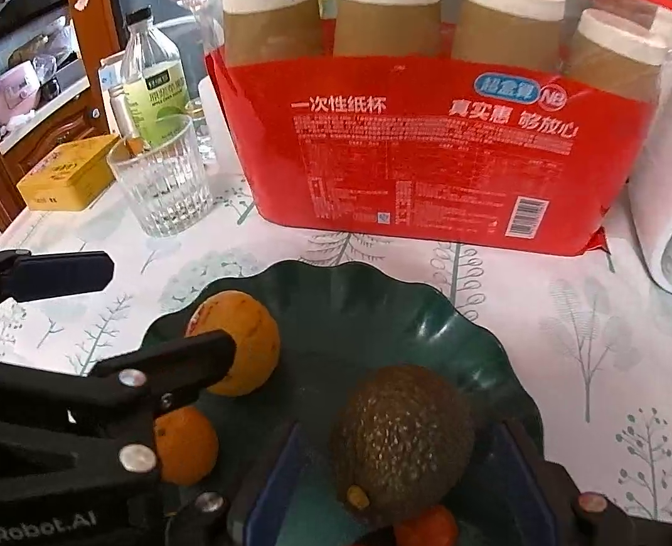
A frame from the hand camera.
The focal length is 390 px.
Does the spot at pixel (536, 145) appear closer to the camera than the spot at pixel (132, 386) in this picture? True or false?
False.
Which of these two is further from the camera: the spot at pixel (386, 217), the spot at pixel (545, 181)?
The spot at pixel (386, 217).
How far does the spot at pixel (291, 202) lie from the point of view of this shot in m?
0.285 m.
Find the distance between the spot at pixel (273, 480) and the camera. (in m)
0.085 m.
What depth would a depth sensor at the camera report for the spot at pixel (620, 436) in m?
0.161 m.
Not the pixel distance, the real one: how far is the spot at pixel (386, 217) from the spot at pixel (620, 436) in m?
0.215 m.
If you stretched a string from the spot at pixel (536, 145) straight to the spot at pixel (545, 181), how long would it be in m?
0.029 m.
